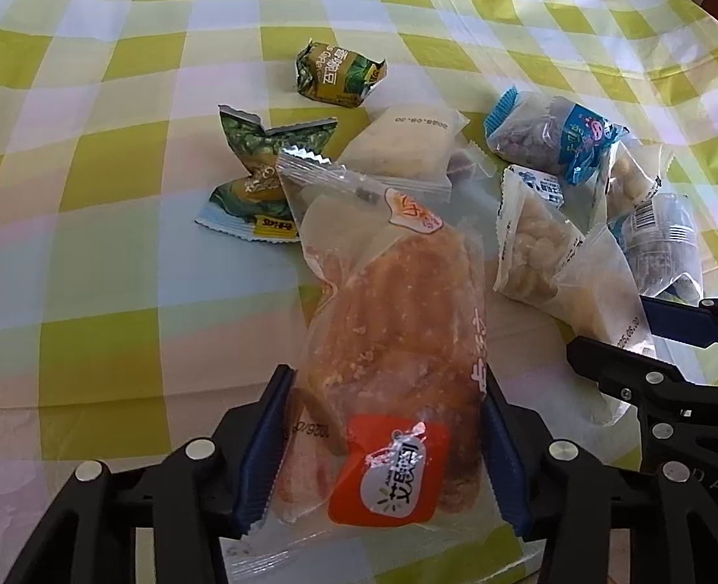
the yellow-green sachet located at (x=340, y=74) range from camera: 8 inches.
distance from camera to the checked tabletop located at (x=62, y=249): 6 inches.
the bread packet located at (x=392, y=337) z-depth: 4 inches.
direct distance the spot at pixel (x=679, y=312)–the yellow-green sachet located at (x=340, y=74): 8 inches.
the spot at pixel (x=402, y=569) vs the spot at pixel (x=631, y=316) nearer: The spot at pixel (x=402, y=569).
